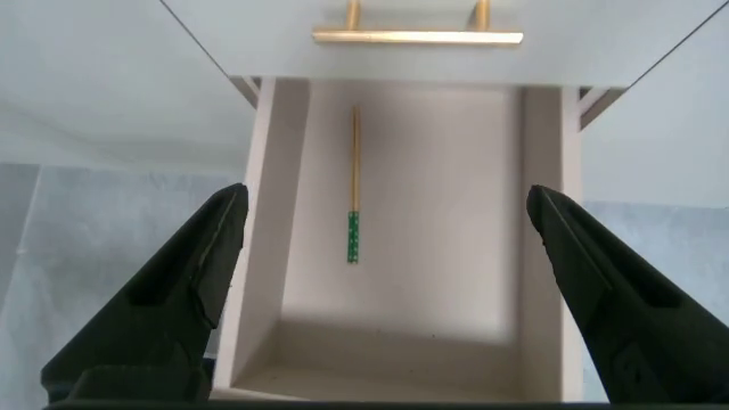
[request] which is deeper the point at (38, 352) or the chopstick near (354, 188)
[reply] That's the point at (38, 352).
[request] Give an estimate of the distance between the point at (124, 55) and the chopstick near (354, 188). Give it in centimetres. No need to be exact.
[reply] The distance is about 31 cm.
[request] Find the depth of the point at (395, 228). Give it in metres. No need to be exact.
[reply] 0.52 m.
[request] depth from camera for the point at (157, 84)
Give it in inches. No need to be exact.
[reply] Around 14 in.
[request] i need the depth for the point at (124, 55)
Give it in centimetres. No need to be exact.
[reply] Maybe 31 cm.
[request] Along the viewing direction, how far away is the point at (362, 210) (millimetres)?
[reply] I'd estimate 529 mm.
